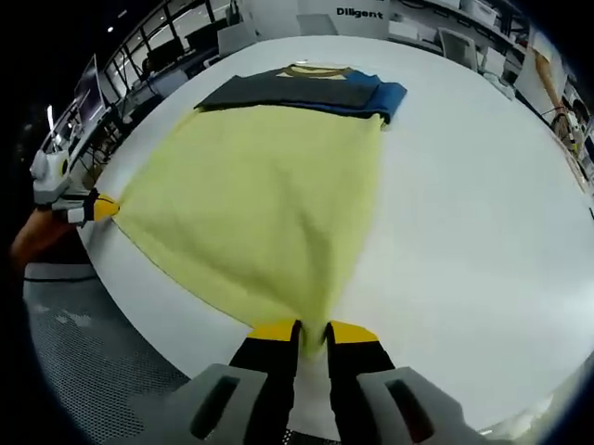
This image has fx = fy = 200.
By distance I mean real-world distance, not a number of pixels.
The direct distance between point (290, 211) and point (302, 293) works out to 6.1cm.
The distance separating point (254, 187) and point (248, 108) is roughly 16.9cm.
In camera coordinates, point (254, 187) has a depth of 16.3cm.
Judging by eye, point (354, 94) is 22.2cm from the camera.
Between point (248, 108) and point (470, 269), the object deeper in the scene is point (248, 108).
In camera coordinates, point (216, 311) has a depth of 12.6cm.
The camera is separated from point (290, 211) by 14.6cm.
